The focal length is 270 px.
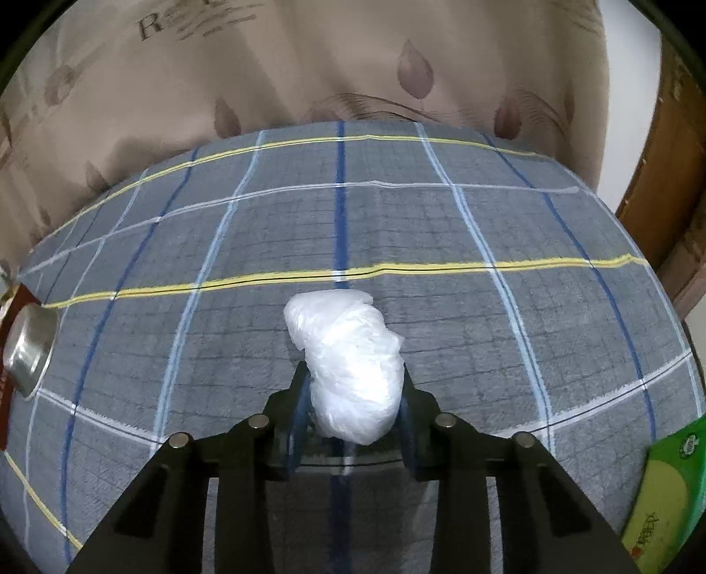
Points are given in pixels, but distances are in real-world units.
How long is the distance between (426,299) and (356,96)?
0.307 meters

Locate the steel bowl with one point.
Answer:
(28, 353)

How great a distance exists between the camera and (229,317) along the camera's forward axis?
0.154 metres

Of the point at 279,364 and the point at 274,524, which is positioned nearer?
the point at 274,524

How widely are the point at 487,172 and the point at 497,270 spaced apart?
15.3 cm

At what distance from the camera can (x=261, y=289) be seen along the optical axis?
16.6 cm

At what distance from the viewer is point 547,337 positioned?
12.9 cm

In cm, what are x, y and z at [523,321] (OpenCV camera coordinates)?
(10.3, 1.3, 13.8)

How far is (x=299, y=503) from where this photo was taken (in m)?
0.091

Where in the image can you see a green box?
(666, 499)

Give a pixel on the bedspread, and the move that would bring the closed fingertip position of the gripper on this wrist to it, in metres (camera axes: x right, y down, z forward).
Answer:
(485, 247), offset (0.096, -0.074, 0.048)

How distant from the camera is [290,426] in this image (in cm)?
7.5

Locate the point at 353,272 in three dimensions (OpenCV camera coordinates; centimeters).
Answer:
(0.1, -1.7, 16.9)

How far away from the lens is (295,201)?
0.222 meters

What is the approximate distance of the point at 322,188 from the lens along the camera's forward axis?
232 millimetres

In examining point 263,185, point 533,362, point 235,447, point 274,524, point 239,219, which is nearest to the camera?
point 235,447

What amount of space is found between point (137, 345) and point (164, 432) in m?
0.073

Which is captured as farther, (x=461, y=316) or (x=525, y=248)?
(x=525, y=248)

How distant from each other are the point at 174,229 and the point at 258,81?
220 mm

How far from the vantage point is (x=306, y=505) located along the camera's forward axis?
91mm

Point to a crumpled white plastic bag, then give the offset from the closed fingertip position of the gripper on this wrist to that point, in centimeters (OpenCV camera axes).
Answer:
(348,344), offset (-0.2, -2.0, -2.9)
